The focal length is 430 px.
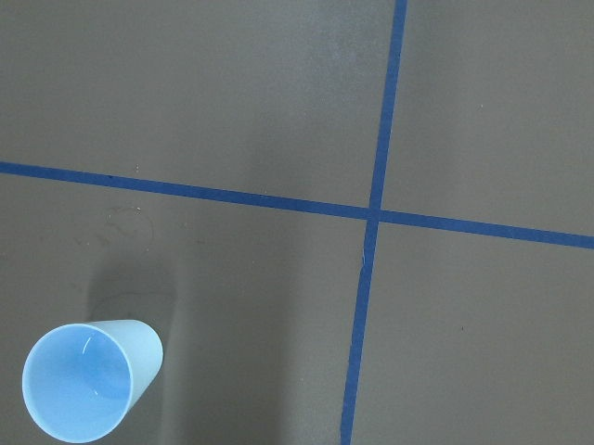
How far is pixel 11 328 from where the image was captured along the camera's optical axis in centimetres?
37.6

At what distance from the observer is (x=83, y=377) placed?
0.346 meters

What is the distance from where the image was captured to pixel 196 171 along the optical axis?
372 mm

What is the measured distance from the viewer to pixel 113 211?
374mm

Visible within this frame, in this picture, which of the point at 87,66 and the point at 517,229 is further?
the point at 87,66

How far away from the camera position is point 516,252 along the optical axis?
1.166 feet

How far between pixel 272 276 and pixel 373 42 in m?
0.220

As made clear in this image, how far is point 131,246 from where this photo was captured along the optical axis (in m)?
0.372

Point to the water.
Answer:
[86,349]

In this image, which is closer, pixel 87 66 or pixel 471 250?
pixel 471 250

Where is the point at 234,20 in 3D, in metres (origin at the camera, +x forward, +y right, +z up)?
(0.377, -0.055, 0.177)

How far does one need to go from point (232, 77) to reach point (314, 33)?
0.081 m

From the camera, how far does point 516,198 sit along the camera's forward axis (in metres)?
0.357

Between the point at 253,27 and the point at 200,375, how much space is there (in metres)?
0.305

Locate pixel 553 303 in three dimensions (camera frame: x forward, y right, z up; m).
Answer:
(0.352, 0.211, -0.068)

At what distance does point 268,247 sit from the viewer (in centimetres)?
36.6

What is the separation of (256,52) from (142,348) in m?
0.262
